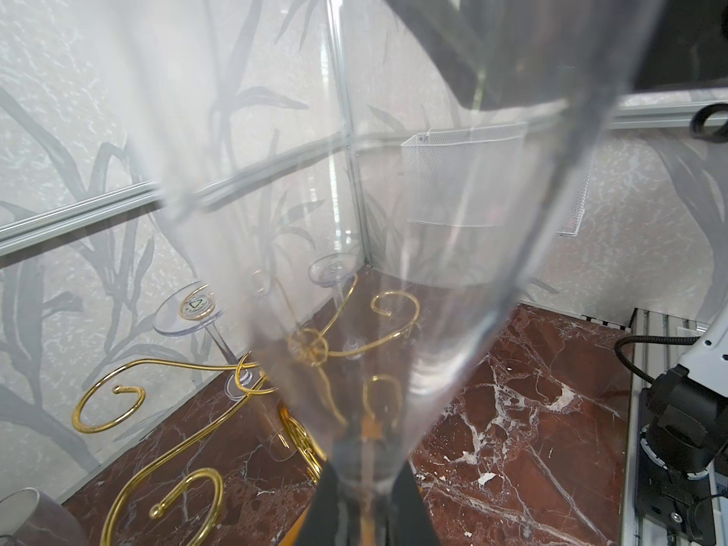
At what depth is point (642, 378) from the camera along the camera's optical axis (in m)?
0.493

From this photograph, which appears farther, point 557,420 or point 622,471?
point 557,420

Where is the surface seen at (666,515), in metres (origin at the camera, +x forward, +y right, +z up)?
(0.366, 0.369, -0.276)

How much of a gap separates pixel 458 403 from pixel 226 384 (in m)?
0.484

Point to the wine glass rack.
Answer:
(313, 349)

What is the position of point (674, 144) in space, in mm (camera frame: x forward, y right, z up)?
(500, 519, 202)

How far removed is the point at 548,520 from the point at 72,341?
762mm

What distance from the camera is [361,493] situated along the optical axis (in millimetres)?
70

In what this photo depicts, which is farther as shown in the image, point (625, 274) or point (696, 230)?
point (625, 274)

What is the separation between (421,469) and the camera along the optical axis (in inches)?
18.34

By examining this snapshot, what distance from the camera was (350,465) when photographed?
7.8 cm

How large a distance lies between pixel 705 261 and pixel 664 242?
0.068 meters

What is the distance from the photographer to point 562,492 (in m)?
0.412

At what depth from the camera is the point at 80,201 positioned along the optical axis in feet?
1.604

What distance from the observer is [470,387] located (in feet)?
1.857

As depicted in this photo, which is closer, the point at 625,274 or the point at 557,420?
the point at 557,420

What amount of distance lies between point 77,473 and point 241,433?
29.7 cm

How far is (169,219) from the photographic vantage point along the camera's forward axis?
1.965 feet

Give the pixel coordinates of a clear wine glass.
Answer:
(406,237)
